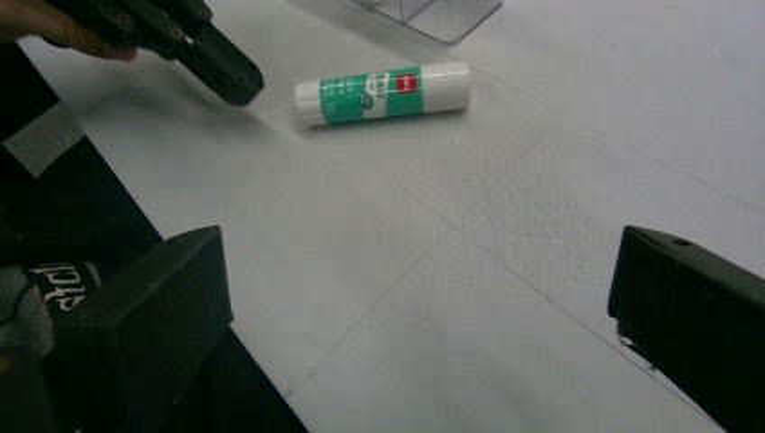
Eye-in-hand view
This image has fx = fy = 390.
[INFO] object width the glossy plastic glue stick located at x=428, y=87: 23 millimetres.
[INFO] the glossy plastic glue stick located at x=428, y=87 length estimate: 95 millimetres.
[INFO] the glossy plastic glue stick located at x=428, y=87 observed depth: 209 millimetres.
